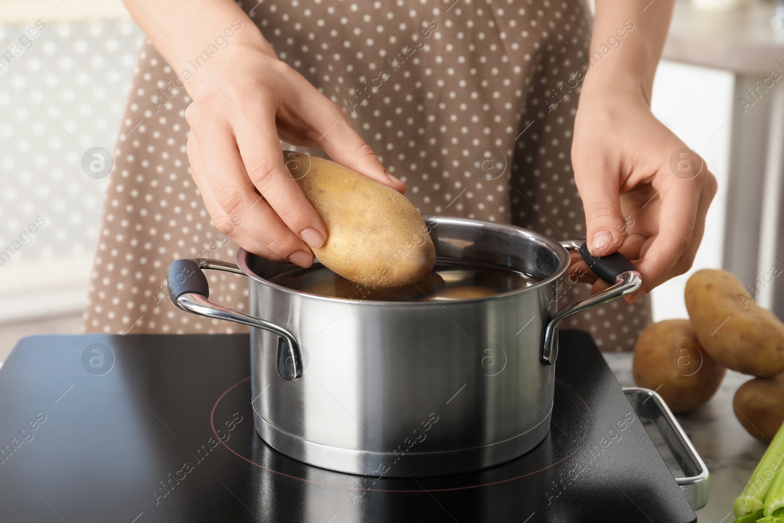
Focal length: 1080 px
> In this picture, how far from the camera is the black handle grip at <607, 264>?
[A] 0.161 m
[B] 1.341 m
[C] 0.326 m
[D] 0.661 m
D
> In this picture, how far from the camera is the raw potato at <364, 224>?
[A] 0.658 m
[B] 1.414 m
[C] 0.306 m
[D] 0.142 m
A
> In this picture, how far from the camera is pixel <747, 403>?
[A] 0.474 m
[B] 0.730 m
B
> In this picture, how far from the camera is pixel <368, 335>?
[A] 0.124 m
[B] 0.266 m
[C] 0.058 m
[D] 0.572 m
D
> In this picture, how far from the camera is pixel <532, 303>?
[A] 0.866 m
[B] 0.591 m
B
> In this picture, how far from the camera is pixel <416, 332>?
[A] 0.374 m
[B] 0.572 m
B
